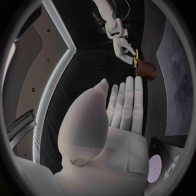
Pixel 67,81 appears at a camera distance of 1.08 meters.
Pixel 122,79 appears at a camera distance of 0.73 meters.
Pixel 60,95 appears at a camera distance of 1.04 meters.
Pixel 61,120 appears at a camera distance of 0.85 meters.
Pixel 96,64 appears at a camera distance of 0.96 meters.
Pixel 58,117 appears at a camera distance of 0.90 meters.
